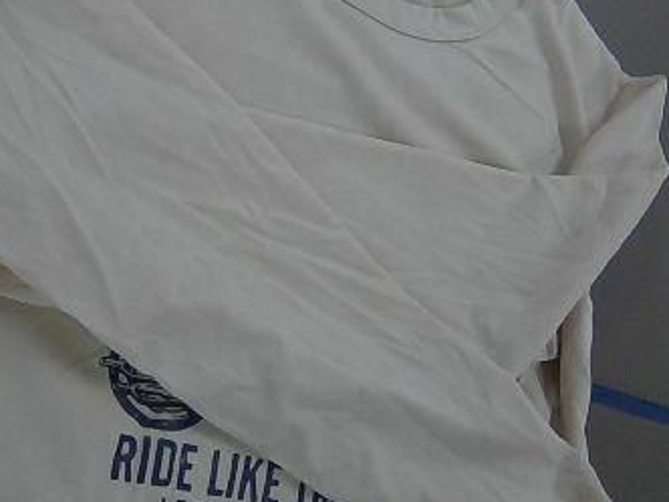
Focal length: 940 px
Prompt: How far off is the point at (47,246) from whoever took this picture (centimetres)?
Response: 33.9 cm.

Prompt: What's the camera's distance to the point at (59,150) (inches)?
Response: 14.0 in.

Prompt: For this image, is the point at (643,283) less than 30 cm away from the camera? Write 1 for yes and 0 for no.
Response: 0

